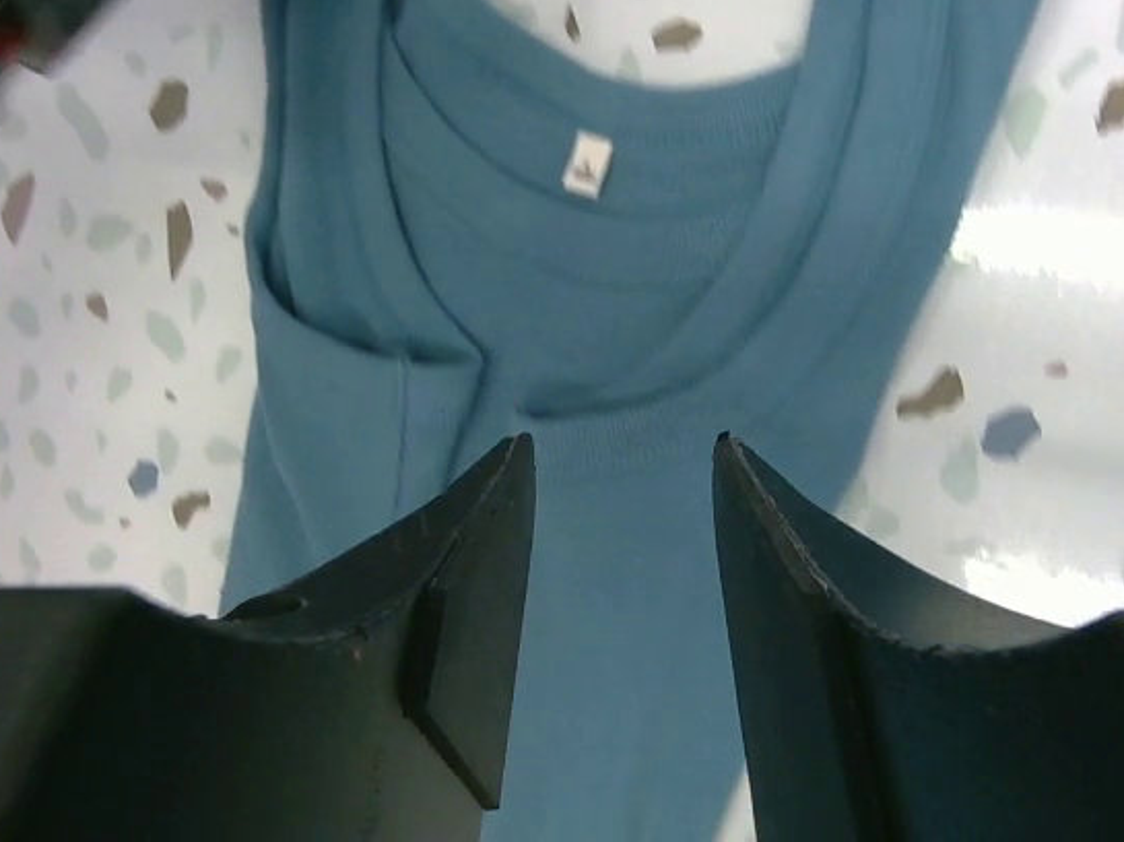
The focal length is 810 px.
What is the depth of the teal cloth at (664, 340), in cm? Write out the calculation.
Actual size ~ 19.5 cm
Edge pixels: (254, 320), (896, 352)
Apparent size = sqrt((896 - 254)**2 + (352 - 320)**2) = 643 px
Depth = focal length * actual size / apparent size = 810 * 19.5 / 643 = 24.6 cm
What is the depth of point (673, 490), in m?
0.243
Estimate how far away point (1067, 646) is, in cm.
3.7
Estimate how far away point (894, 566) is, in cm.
8.8
